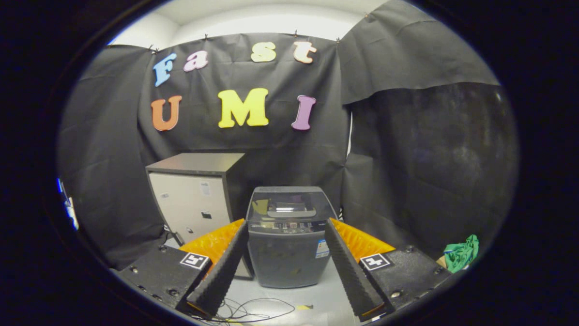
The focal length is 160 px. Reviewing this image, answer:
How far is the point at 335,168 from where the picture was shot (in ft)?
3.880

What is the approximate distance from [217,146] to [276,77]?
726 mm

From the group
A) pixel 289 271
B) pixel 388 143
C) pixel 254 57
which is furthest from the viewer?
pixel 254 57

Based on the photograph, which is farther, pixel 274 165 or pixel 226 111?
pixel 274 165

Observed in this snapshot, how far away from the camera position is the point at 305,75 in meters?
1.037

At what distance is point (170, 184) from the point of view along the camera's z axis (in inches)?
20.39

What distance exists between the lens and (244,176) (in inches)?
30.73

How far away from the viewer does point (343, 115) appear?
1.112m

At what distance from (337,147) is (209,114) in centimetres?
98.6

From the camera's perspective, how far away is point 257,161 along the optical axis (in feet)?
3.831

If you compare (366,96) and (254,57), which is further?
(254,57)

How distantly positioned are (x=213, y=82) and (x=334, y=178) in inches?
48.98

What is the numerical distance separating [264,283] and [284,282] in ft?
0.419

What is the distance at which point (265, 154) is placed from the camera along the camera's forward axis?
3.812ft

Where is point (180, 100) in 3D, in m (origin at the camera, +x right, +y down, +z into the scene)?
(-0.837, -0.558, 0.911)

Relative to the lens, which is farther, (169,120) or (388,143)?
(169,120)

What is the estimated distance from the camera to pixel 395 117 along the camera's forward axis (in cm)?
66.9

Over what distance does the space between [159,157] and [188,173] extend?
0.882 metres

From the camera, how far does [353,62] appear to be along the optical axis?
81.5 cm

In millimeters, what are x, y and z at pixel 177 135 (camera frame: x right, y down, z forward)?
(-860, -248, 989)

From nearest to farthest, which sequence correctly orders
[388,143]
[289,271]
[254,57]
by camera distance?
1. [289,271]
2. [388,143]
3. [254,57]

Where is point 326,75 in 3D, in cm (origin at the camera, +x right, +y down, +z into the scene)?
(29.2, -79.4, 105.7)

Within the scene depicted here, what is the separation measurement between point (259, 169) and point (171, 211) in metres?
0.735
